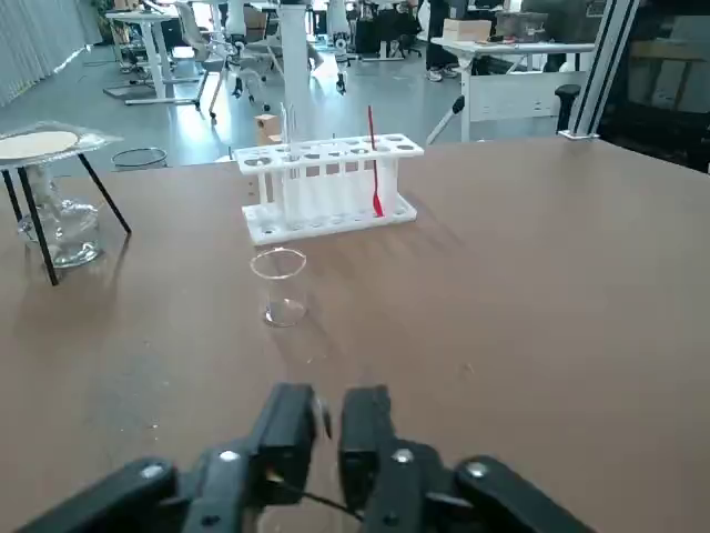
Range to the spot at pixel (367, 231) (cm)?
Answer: about 54.9cm
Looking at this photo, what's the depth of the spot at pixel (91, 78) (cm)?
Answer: about 507.9cm
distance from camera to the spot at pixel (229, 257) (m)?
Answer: about 0.493m
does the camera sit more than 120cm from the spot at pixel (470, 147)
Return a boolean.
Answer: false
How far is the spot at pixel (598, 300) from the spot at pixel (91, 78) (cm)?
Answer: about 622.8cm
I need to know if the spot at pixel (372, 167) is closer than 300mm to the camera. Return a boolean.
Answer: false
